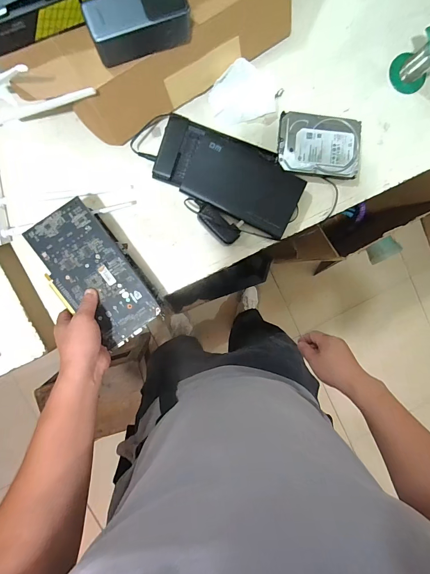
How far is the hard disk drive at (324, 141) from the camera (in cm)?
53.4
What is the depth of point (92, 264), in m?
0.446
